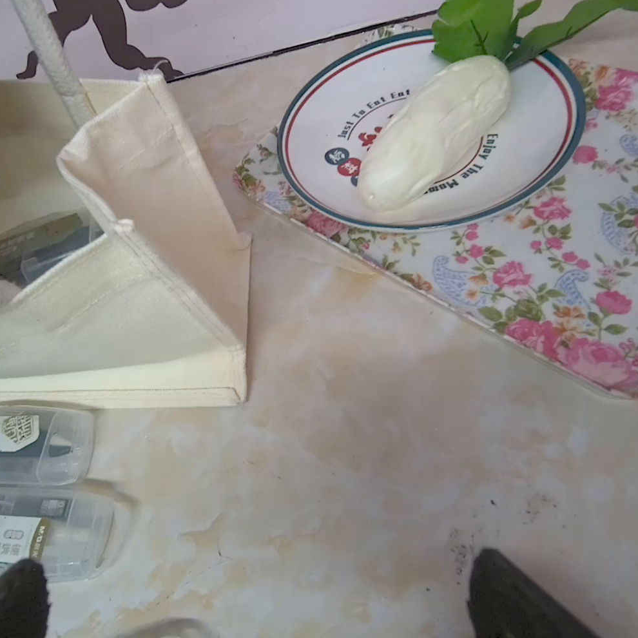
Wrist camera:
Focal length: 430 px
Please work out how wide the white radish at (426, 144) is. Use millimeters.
52
